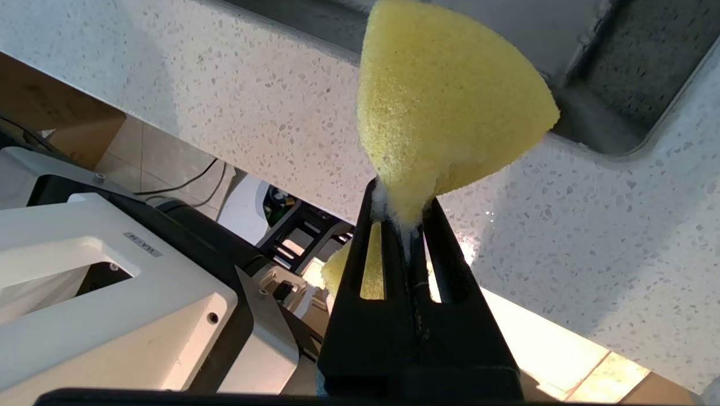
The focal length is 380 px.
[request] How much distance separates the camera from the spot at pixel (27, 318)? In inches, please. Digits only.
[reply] 8.8
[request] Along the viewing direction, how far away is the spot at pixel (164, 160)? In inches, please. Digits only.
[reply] 56.6
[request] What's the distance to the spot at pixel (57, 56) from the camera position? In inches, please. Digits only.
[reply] 11.6
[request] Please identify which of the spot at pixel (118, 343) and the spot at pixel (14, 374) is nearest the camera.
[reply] spot at pixel (14, 374)
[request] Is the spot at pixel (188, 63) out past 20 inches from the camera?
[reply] No
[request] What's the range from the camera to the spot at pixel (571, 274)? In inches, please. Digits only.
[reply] 8.5
